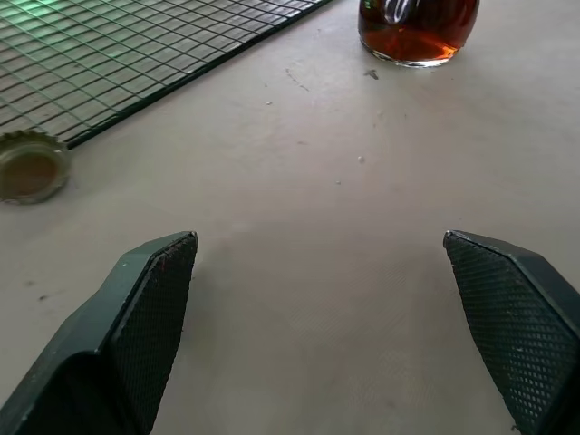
Input: Is point (201,113) or point (40,204) the nearer one?
Output: Point (40,204).
Input: Along the viewing direction, how far away is point (40,287)?
Output: Approx. 3.8 inches.
Input: Please tell me the depth of point (449,52) as seen from the camera.
Output: Approx. 6.8 inches.
Input: How far away from the viewer does point (216,152) sit?
Output: Approx. 5.3 inches.
Input: Is point (396,400) farther from the camera than point (143,43), or is it the other way around?
Output: Point (143,43).
